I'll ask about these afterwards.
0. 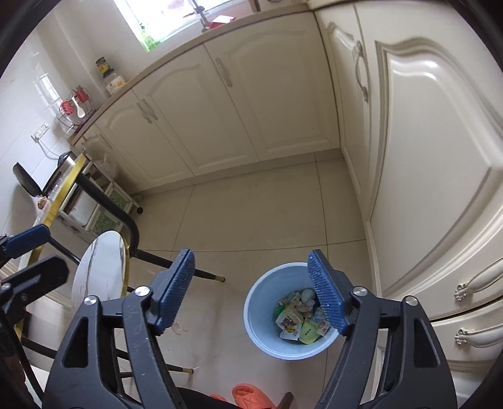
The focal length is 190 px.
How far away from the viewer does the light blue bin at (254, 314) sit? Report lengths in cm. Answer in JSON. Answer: {"estimate_cm": 44.0}
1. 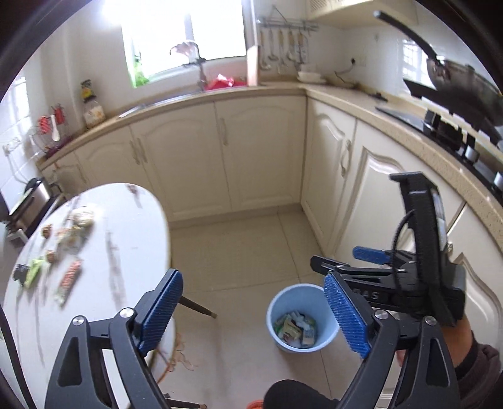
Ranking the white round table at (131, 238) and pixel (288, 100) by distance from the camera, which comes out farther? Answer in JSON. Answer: {"estimate": "pixel (288, 100)"}
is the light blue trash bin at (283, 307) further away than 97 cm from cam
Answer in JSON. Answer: {"estimate": false}
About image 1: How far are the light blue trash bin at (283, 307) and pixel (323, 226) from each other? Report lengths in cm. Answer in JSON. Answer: {"estimate_cm": 43.1}
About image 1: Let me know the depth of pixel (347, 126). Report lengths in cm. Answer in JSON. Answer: {"estimate_cm": 51.6}
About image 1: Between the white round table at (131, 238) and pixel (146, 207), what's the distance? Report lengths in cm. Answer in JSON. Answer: {"estimate_cm": 7.3}
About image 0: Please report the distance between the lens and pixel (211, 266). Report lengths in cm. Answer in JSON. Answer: {"estimate_cm": 83.0}
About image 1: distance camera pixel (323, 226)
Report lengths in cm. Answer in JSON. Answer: {"estimate_cm": 91.2}
